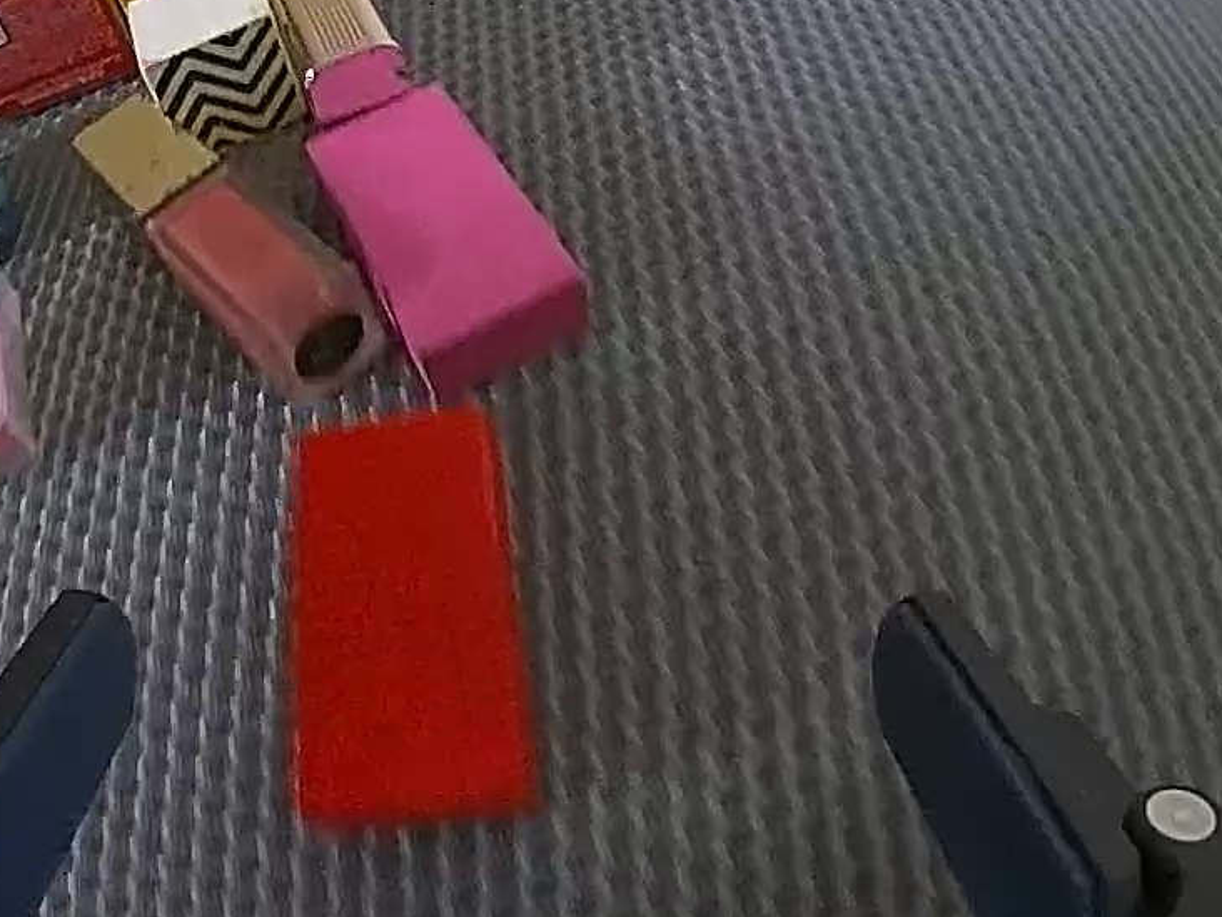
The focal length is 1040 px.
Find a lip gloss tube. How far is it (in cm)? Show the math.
Location: (291, 306)
Edge pixels: (184, 287), (269, 207)
Size in the image = sqrt((269 - 184)^2 + (287 - 207)^2) = 117 px
Real size: about 2.1 cm
Distance from the camera = focal length * real size / size in the image = 1040 * 2.1 / 117 = 18.7 cm
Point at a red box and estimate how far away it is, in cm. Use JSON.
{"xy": [22, 12], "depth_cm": 23.0}
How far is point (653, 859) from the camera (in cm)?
13.0
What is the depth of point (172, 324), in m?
0.201
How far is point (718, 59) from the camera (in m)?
0.224
